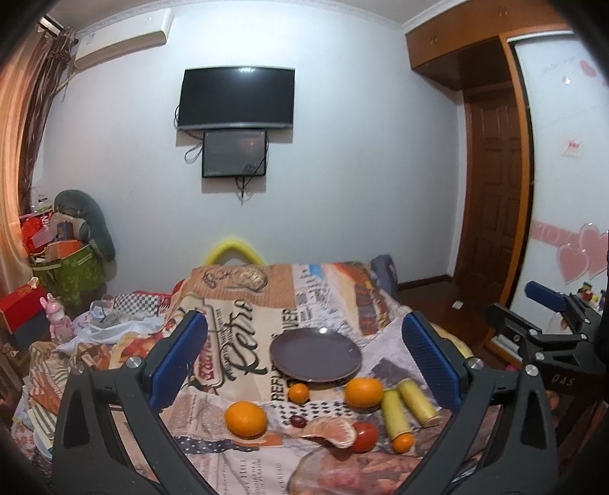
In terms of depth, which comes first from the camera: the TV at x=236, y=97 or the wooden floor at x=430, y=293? Between the wooden floor at x=430, y=293 and the TV at x=236, y=97, the nearer to the camera turns out to be the TV.
